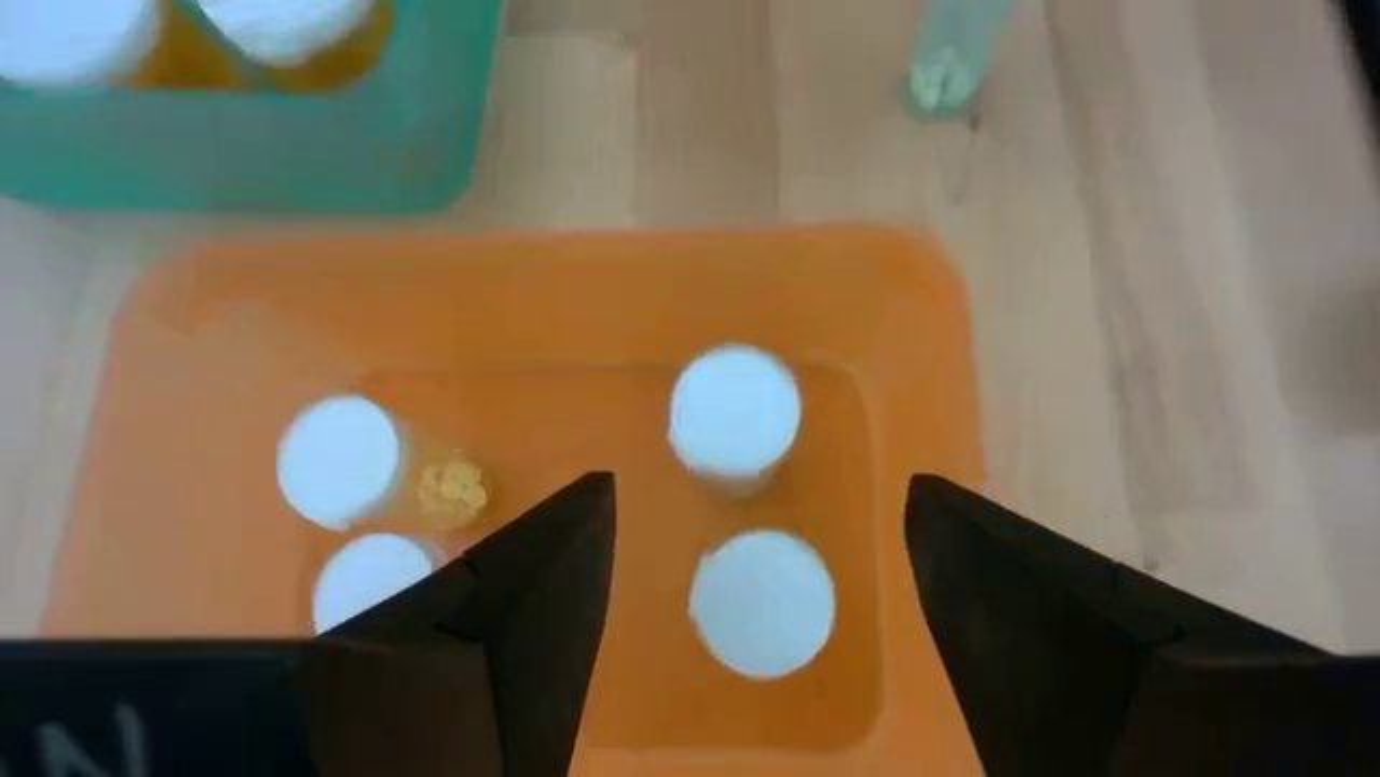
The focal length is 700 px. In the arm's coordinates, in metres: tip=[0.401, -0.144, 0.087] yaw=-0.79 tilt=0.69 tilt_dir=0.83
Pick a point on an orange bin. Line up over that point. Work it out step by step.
Orange bin: pixel (520, 342)
Where the gripper would land: (754, 540)
Offset right in the image ≈ -0.064 m
Offset up in the image ≈ 0.065 m
Image right, in the arm's axes = (cos(yaw), sin(yaw)) = (cos(-0.79), sin(-0.79)) = (0.704, -0.710)
Image up, in the arm's axes = (-sin(yaw), cos(yaw)) = (0.710, 0.704)
Move = offset right · image right + offset up · image up = -0.064 · (0.704, -0.710) + 0.065 · (0.710, 0.704) = (0.001, 0.091) m
Target = tip + move = (0.401, -0.144) + (0.001, 0.091) = (0.402, -0.053) m
Length of the move = √(0.001² + 0.091²) = 0.091 m
Lined up before moving (within 0.02 m)? 0.091 ≥ 0.02, so no
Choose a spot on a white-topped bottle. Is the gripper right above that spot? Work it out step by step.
White-topped bottle: pixel (736, 398)
Where the gripper would land: (754, 540)
Offset right in the image ≈ -0.003 m
Offset up in the image ≈ 0.028 m
Image right, in the arm's axes = (cos(yaw), sin(yaw)) = (cos(-0.79), sin(-0.79)) = (0.704, -0.710)
Image up, in the arm's axes = (-sin(yaw), cos(yaw)) = (0.710, 0.704)
Move = offset right · image right + offset up · image up = -0.003 · (0.704, -0.710) + 0.028 · (0.710, 0.704) = (0.018, 0.022) m
Target = tip + move = (0.401, -0.144) + (0.018, 0.022) = (0.419, -0.122) m
Length of the move = √(0.018² + 0.022²) = 0.028 m
Lined up (within 0.02 m)? 0.028 ≥ 0.02, so no
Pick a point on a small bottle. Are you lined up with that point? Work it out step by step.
Small bottle: pixel (313, 39)
Where the gripper would land: (754, 540)
Offset right in the image ≈ -0.108 m
Offset up in the image ≈ 0.125 m
Image right, in the arm's axes = (cos(yaw), sin(yaw)) = (cos(-0.79), sin(-0.79)) = (0.704, -0.710)
Image up, in the arm's axes = (-sin(yaw), cos(yaw)) = (0.710, 0.704)
Move = offset right · image right + offset up · image up = -0.108 · (0.704, -0.710) + 0.125 · (0.710, 0.704) = (0.013, 0.165) m
Target = tip + move = (0.401, -0.144) + (0.013, 0.165) = (0.414, 0.021) m
Length of the move = √(0.013² + 0.165²) = 0.166 m
Lined up (within 0.02 m)? 0.166 ≥ 0.02, so no
